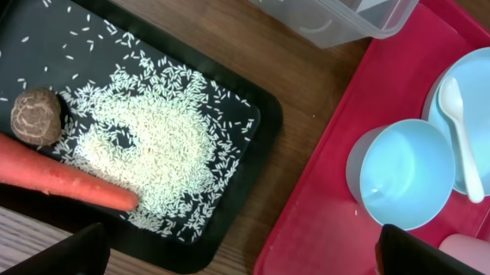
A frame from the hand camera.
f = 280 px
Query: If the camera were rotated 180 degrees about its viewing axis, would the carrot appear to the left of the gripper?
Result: no
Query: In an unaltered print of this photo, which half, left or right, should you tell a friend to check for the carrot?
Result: left
